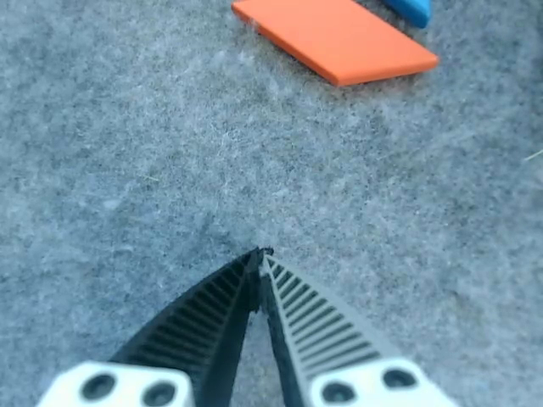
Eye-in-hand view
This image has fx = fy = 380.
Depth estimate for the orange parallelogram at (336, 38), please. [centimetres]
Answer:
Approx. 13.3 centimeters
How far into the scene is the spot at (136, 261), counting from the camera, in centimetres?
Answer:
Approx. 14.3 centimeters
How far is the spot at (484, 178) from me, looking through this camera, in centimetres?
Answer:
Approx. 13.2 centimeters
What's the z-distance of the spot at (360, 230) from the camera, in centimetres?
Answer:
Approx. 13.5 centimeters
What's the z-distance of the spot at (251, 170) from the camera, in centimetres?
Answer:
Approx. 14.1 centimeters
